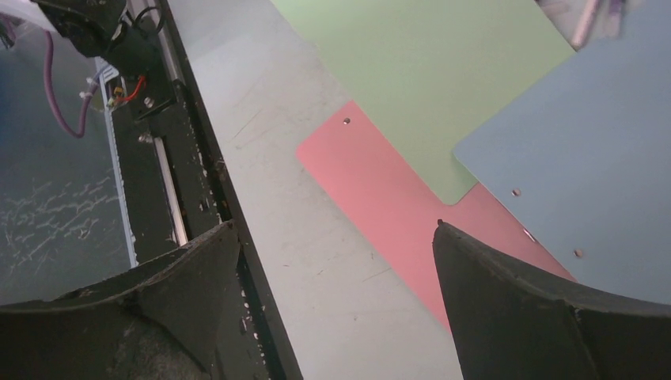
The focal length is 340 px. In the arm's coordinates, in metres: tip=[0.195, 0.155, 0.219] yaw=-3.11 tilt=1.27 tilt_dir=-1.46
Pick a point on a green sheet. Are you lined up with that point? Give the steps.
Green sheet: pixel (432, 59)
Where the gripper would land if it went straight down: (386, 281)
Error right in the image ~ 0.064 m
Error up in the image ~ 0.216 m
Image right, in the arm's axes = (cos(yaw), sin(yaw)) = (cos(-3.11), sin(-3.11)) = (-1.000, -0.032)
Image up, in the arm's axes = (-sin(yaw), cos(yaw)) = (0.032, -1.000)
Move = error right * image right + error up * image up = 0.064 * (-1.000, -0.032) + 0.216 * (0.032, -1.000) = (-0.057, -0.218) m
Goal = tip + move = (0.195, 0.155) + (-0.057, -0.218) = (0.138, -0.063) m
Length of the move = sqrt((-0.057)**2 + (-0.218)**2) = 0.225 m
Lined up (within 0.02 m)? 0.225 >= 0.02, so no
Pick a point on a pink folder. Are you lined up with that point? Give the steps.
Pink folder: pixel (376, 189)
Where the gripper would land if it went straight down: (386, 281)
Error right in the image ~ -0.006 m
Error up in the image ~ 0.096 m
Image right, in the arm's axes = (cos(yaw), sin(yaw)) = (cos(-3.11), sin(-3.11)) = (-1.000, -0.032)
Image up, in the arm's axes = (-sin(yaw), cos(yaw)) = (0.032, -1.000)
Move = error right * image right + error up * image up = -0.006 * (-1.000, -0.032) + 0.096 * (0.032, -1.000) = (0.009, -0.096) m
Goal = tip + move = (0.195, 0.155) + (0.009, -0.096) = (0.204, 0.059) m
Length of the move = sqrt(0.009**2 + (-0.096)**2) = 0.096 m
Lined up (within 0.02 m)? 0.096 >= 0.02, so no
